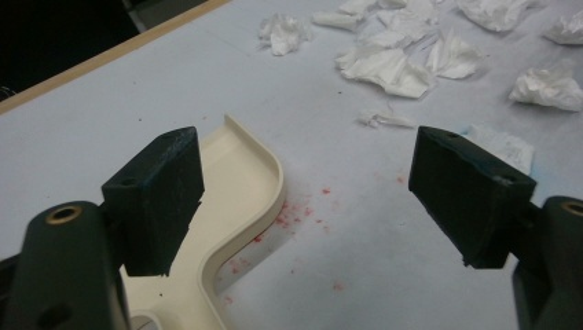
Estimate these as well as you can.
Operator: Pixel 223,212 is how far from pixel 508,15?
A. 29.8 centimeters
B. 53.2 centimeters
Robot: A
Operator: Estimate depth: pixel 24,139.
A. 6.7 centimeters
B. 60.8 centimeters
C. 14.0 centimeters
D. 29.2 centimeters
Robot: D
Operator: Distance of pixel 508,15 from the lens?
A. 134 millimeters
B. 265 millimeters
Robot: B
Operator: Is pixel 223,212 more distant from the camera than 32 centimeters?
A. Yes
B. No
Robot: B
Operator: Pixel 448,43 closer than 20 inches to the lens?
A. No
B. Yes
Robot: B
